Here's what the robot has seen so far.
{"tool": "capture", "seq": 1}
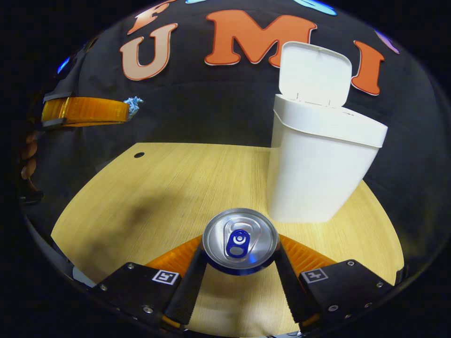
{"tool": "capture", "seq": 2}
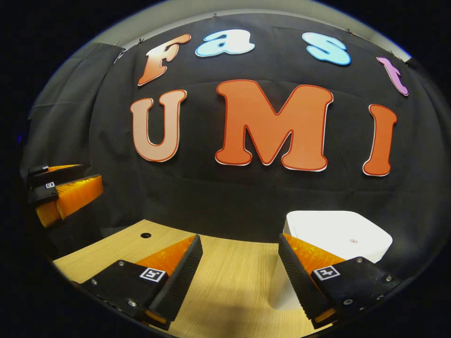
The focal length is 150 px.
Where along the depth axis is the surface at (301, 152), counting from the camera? 15.9 in.
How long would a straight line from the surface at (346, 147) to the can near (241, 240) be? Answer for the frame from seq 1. 6.9 in.
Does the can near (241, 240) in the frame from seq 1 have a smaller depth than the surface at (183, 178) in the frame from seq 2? Yep.
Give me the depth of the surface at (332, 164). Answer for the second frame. 15.3 in.
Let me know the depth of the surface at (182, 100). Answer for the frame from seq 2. 16.9 in.
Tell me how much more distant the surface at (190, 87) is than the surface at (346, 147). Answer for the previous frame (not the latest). 11.0 in.
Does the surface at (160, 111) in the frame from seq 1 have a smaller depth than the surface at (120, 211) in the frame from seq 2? Yep.
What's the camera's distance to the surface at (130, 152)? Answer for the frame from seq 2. 22.1 in.
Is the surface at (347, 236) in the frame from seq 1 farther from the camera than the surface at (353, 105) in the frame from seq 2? Nope.
